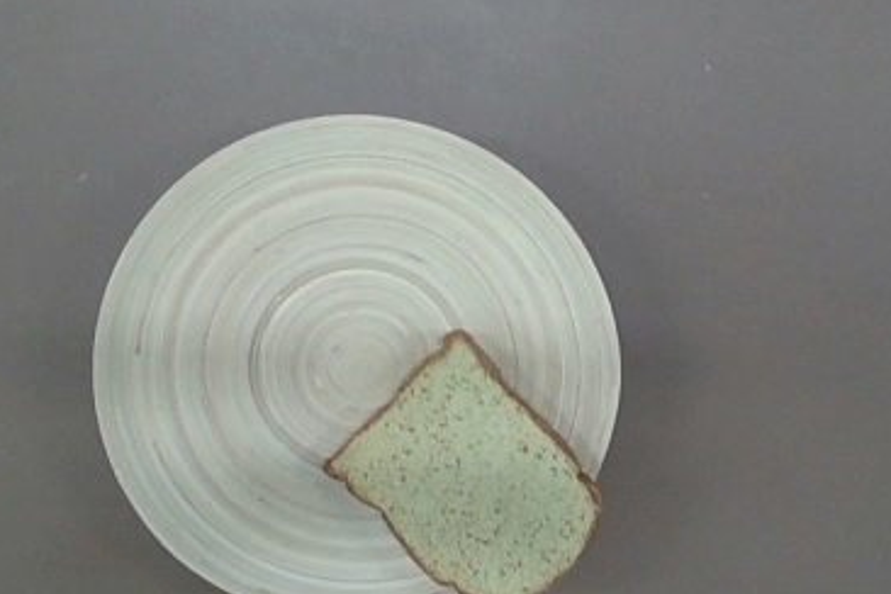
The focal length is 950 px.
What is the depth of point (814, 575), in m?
0.609
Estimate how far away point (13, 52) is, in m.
0.535
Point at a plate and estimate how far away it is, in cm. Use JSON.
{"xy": [303, 269], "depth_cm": 55.2}
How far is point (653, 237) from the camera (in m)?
0.572
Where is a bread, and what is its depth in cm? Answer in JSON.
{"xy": [485, 495], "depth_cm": 54.1}
